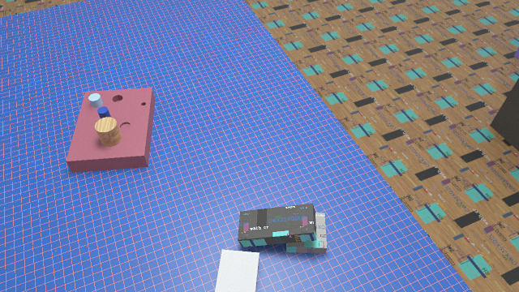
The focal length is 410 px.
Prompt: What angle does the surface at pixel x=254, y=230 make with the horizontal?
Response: 16°

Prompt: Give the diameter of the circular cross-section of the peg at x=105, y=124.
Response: 34 millimeters

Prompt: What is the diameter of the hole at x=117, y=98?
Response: 19 millimeters

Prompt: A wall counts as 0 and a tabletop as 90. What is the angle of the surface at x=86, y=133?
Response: 90°

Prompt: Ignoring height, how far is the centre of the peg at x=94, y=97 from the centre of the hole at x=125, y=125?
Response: 83 millimeters

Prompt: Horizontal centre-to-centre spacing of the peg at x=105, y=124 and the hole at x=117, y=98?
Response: 101 millimeters

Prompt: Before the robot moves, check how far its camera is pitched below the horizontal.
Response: 49°

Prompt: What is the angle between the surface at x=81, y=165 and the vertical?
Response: 0°

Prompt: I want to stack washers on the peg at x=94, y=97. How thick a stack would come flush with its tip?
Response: 17 millimeters

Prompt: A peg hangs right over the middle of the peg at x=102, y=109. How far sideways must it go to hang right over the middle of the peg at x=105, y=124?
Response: 39 millimeters

